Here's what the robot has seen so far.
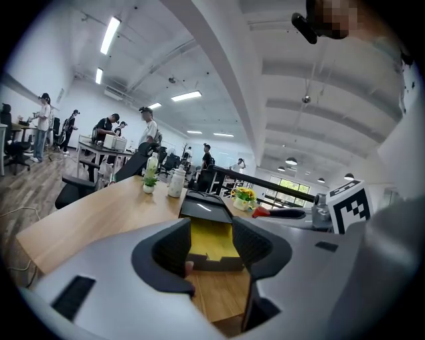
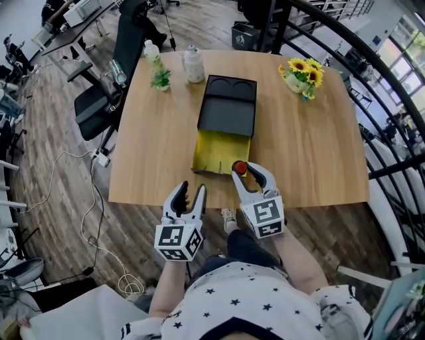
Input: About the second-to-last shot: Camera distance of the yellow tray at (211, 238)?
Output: 0.3 m.
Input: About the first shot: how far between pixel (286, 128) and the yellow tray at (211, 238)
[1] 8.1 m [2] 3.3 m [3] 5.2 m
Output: [3]
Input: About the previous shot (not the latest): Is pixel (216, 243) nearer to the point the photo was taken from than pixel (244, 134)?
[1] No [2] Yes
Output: [2]
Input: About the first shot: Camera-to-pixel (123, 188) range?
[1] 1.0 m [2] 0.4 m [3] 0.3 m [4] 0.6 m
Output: [2]
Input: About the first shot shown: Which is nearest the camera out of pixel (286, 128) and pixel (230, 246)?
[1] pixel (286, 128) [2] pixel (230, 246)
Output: [2]
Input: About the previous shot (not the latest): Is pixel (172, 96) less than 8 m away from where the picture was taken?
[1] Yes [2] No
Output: [1]
